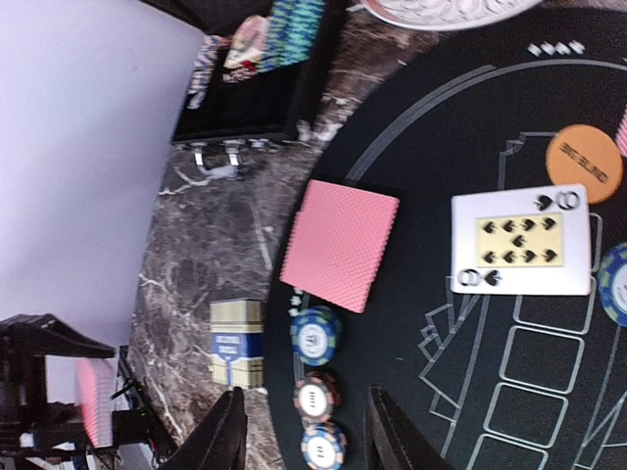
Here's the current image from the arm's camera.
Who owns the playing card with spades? I can't tell from the photo who owns the card.
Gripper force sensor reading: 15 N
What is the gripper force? It is 15 N.
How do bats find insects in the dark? Many bats use echolocation, making calls and listening for the echoes.
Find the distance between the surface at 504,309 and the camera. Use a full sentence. In camera coordinates, the surface at 504,309 has a depth of 17.4 cm.
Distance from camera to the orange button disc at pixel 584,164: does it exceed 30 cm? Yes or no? No
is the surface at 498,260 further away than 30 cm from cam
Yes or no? No
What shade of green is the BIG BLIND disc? Orange
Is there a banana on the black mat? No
